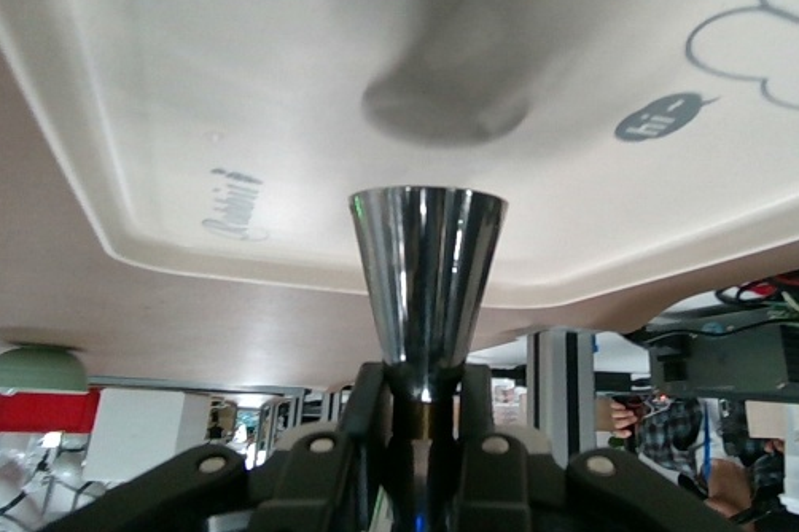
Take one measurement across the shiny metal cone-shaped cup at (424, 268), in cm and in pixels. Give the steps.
Actual size ≈ 5.0 cm
Edge pixels: (418, 400), (428, 188)
Apparent size = √((428 − 418)² + (400 − 188)²) = 212 px
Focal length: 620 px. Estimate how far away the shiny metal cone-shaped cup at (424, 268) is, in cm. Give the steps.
Distance = focal length × actual size ÷ apparent size = 620 × 5.0 ÷ 212 = 14.6 cm
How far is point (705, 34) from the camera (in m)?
0.121
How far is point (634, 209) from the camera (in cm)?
22.2
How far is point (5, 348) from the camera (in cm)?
86.1
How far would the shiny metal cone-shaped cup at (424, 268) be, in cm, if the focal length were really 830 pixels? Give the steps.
Distance = focal length × actual size ÷ apparent size = 830 × 5.0 ÷ 212 = 19.6 cm
